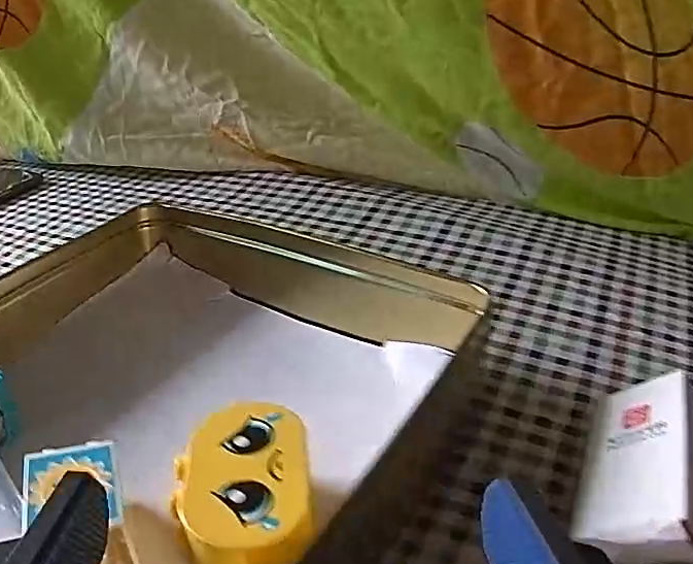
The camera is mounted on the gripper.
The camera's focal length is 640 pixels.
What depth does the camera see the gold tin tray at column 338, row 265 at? approximately 29.2 centimetres
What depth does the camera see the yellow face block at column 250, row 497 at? approximately 17.3 centimetres
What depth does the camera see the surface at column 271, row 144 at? approximately 49.1 centimetres
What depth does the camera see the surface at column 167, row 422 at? approximately 24.6 centimetres
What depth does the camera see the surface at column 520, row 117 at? approximately 39.3 centimetres
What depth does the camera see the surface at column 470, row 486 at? approximately 22.6 centimetres
